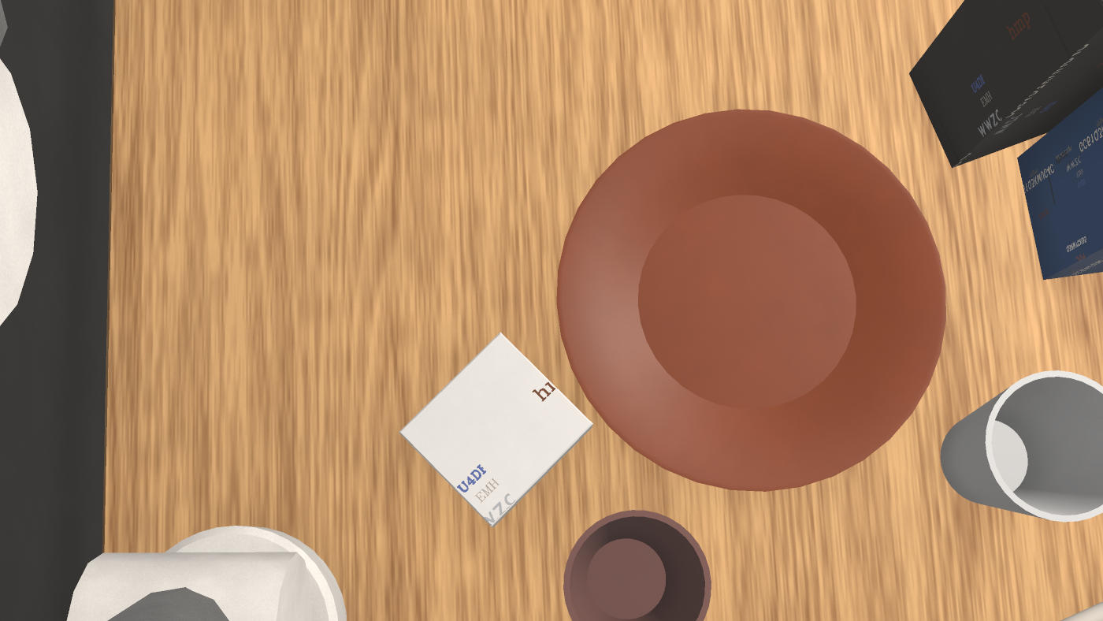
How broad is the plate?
around 0.216 metres
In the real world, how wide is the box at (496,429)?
around 0.077 metres
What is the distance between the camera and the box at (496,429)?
around 0.661 metres
